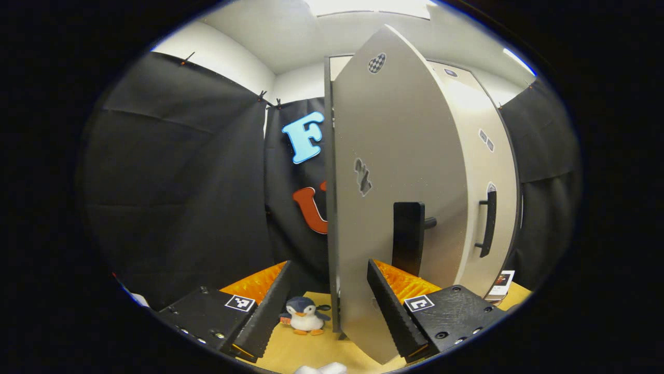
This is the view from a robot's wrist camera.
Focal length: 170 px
If I'm looking through this camera, how far away is pixel 274,112? (in millimetres) Format: JSON
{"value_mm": 983}

how far away is pixel 312,97 from the camera in this shot
(in millimetres) Format: JSON
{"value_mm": 968}

Checking: how far is the small penguin toy at 305,316 from my camera right now? (in millimetres) Format: JSON
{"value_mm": 446}

Measure pixel 273,182 to the small penguin toy at 305,316, straight line. (in millimetres) Format: JSON
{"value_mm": 835}

